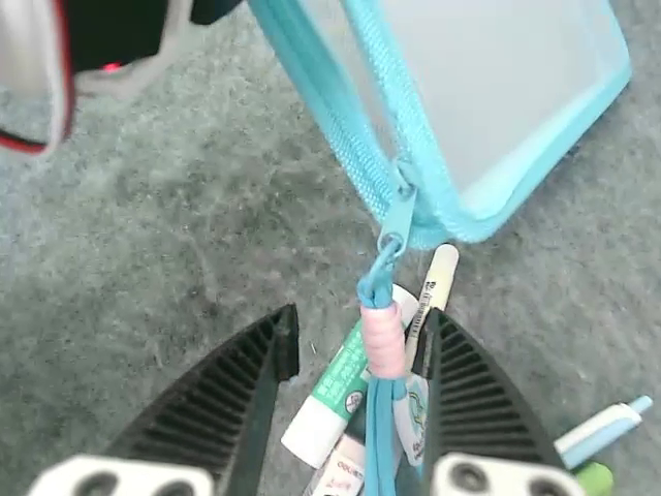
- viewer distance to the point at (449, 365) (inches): 4.3
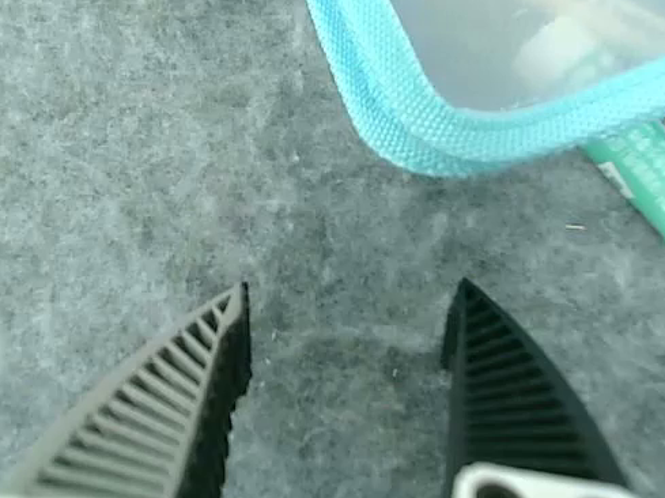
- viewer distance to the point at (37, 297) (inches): 5.7
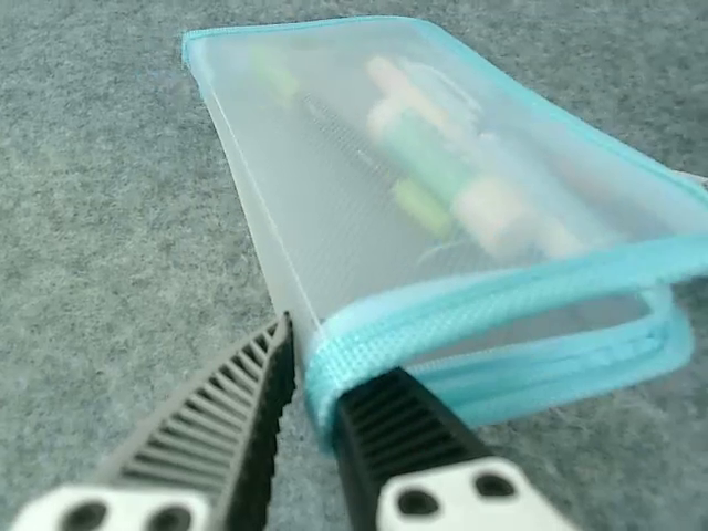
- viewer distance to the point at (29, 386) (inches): 7.2
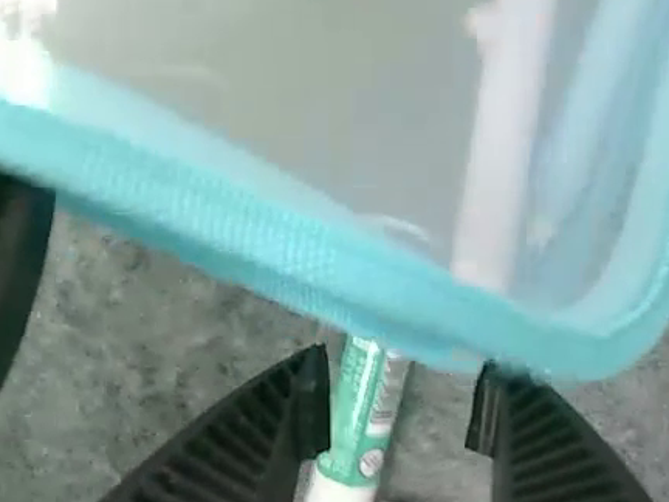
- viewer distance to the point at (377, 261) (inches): 5.0
